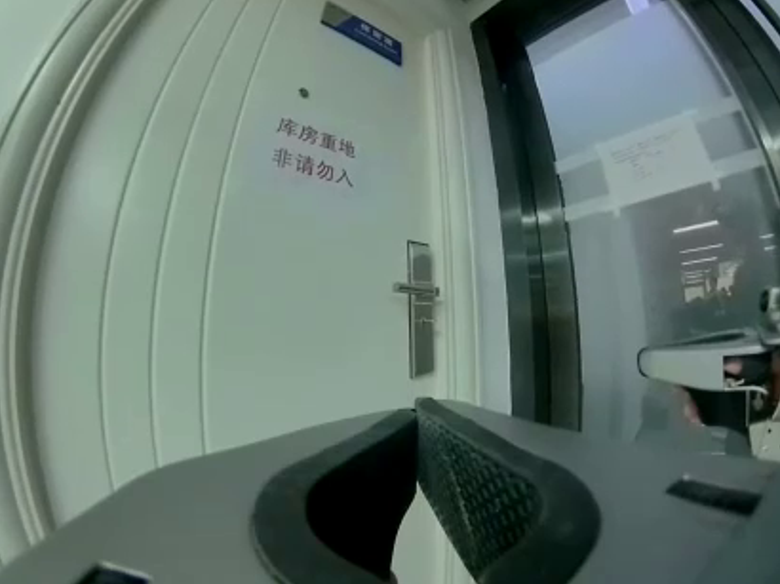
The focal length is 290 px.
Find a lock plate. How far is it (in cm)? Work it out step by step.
Location: (419, 311)
Endpoints: (408, 242), (431, 373)
Span in the image = sqrt((431 - 408)^2 + (373 - 242)^2) = 133 px
Real span ≈ 33.2 cm
Distance from the camera = focal length * real span / span in the image = 290 * 33.2 / 133 = 72.4 cm
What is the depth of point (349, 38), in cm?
70.2
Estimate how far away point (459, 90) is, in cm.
93.8
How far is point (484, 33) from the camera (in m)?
1.165
